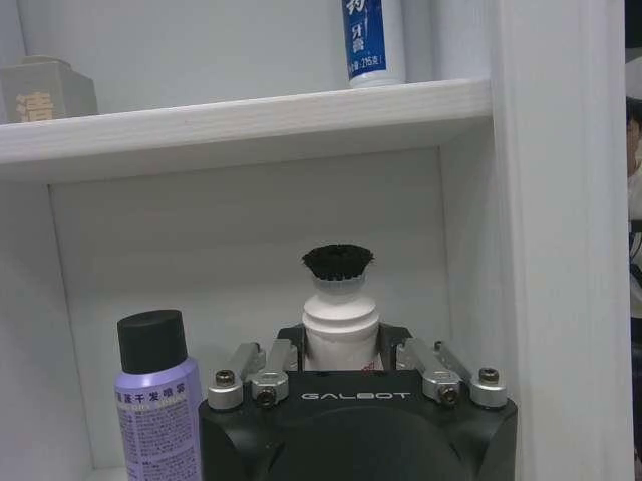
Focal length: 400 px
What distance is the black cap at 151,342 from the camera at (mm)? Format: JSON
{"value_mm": 200}
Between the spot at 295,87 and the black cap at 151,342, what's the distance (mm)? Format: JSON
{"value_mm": 177}
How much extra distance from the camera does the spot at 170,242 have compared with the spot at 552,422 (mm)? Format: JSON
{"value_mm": 98}
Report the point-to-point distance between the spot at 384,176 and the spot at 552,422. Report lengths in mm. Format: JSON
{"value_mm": 160}
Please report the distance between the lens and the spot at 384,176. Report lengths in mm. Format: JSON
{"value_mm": 255}
